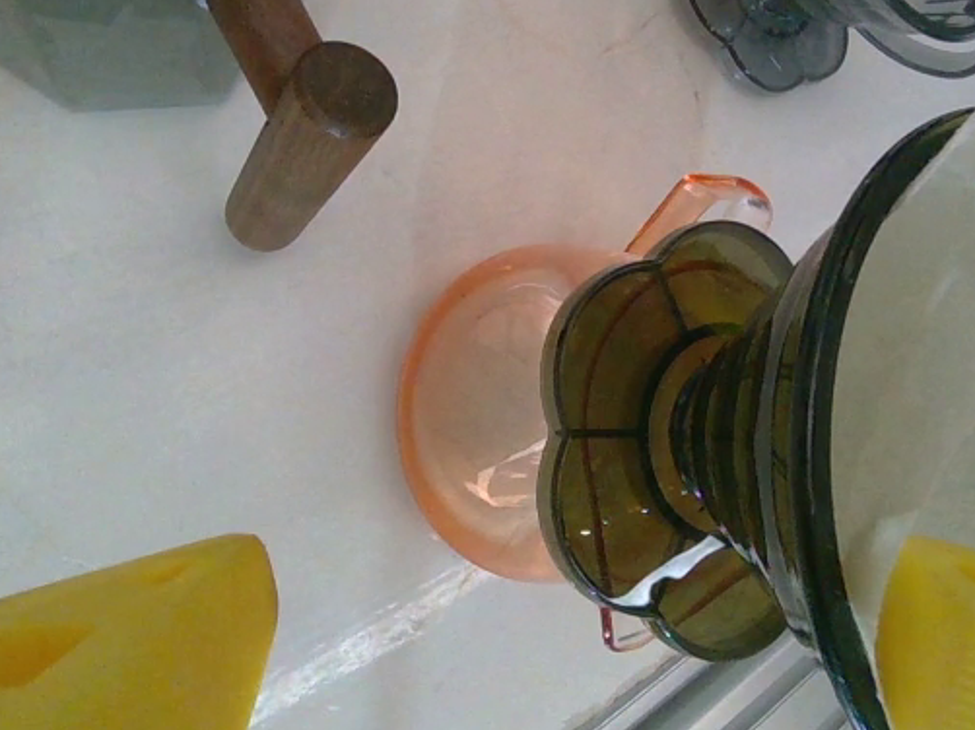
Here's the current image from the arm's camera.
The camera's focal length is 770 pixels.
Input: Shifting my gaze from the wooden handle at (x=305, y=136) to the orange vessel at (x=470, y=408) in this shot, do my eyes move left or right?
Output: right
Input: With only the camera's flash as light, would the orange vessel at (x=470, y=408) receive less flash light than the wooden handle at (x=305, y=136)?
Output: yes
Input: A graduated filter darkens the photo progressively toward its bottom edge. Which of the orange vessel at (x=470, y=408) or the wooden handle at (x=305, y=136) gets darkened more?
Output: the orange vessel
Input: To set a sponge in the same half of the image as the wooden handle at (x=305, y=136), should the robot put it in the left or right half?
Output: left
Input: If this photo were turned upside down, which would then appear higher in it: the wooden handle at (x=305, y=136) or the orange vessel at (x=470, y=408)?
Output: the orange vessel
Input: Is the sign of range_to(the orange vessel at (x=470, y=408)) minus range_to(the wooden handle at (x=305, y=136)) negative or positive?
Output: positive
